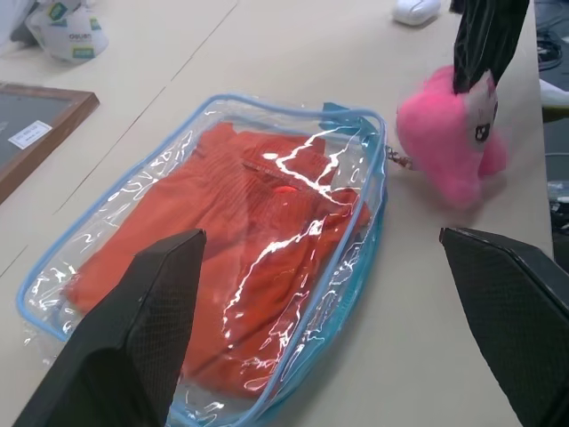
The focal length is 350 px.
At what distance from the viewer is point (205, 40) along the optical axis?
50.2 centimetres

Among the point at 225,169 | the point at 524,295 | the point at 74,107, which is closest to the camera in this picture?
the point at 524,295

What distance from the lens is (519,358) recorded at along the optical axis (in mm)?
67

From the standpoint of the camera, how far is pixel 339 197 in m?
0.256

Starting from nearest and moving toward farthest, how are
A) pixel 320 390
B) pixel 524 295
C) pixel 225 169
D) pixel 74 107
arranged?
pixel 524 295, pixel 320 390, pixel 225 169, pixel 74 107

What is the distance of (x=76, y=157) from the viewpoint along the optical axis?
377mm

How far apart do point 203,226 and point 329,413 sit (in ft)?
0.472

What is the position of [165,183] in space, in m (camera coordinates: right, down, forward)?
(-0.093, -0.026, 0.285)

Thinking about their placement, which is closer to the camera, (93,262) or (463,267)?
(463,267)

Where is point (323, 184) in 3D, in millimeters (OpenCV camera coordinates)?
(32, -24, 264)

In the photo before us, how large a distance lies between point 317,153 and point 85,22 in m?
0.418

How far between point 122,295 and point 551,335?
7.7 cm

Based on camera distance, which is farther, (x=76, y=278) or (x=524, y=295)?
(x=76, y=278)

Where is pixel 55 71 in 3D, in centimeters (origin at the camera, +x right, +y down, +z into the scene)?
(-32.4, -21.0, 50.3)

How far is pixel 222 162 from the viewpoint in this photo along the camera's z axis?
29.2 centimetres

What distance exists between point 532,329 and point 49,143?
45.4 centimetres

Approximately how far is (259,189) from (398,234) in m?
0.107

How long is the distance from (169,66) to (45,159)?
7.77 inches

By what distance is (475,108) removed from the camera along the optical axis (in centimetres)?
21.0

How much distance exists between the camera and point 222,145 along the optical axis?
306 millimetres

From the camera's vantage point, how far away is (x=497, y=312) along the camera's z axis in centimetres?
7.5

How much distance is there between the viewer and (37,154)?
0.378 metres

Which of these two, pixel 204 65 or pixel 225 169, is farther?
pixel 204 65
